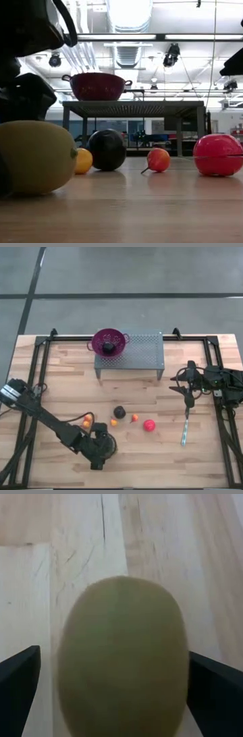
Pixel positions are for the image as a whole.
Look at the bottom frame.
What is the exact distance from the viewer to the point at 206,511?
14.7 centimetres

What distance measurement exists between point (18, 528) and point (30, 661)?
0.294ft

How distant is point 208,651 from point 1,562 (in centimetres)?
12.7

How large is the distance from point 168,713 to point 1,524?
13.9cm

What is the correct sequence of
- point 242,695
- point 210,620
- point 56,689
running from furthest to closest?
1. point 210,620
2. point 56,689
3. point 242,695

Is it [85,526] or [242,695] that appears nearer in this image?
[242,695]

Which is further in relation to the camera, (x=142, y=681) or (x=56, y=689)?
(x=56, y=689)

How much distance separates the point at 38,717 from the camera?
101mm

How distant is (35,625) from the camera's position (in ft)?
0.372

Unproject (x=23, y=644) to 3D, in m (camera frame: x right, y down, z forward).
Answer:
(-0.052, 0.016, 0.110)

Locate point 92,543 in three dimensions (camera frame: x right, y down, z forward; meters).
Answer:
(-0.018, -0.044, 0.132)

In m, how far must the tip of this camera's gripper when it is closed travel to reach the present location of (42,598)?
0.048

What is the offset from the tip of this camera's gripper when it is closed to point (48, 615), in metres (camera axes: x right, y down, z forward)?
(-0.033, -0.020, 0.006)

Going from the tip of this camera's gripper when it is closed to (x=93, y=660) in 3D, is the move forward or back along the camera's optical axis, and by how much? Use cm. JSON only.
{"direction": "back", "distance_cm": 2.8}

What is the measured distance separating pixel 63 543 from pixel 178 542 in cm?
7.0

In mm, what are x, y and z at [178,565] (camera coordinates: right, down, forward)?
(32, -29, 134)

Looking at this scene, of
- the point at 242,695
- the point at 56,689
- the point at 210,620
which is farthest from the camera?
the point at 210,620

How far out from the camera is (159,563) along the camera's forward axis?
13.3cm

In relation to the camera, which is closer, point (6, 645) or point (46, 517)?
point (6, 645)

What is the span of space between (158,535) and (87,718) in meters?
0.111

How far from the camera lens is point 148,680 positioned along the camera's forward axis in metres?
0.081

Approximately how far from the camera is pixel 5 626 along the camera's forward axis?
11.1 cm

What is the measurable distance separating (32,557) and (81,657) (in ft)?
0.246

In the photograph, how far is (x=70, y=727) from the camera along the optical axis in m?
0.086

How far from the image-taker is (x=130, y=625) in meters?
0.085

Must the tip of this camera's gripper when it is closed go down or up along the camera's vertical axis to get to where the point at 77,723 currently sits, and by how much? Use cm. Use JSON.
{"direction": "down", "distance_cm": 2.2}

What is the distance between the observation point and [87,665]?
8.2cm
